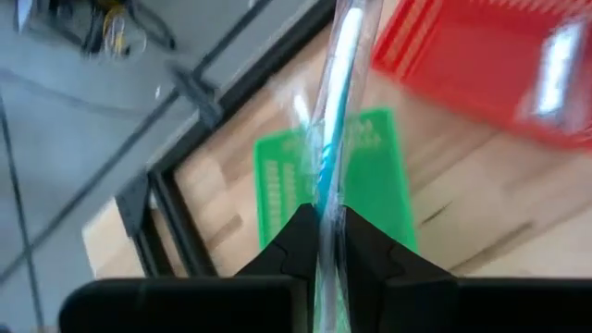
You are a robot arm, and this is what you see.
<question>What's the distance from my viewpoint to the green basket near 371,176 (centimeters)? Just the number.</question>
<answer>25.2</answer>
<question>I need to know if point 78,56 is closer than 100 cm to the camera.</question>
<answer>no</answer>
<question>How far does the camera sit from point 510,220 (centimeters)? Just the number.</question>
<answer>21.2</answer>
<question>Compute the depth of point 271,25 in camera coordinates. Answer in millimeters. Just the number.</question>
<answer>1399</answer>
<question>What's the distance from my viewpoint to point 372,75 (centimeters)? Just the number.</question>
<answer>27.3</answer>
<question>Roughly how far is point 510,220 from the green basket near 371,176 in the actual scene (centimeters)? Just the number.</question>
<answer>10.3</answer>
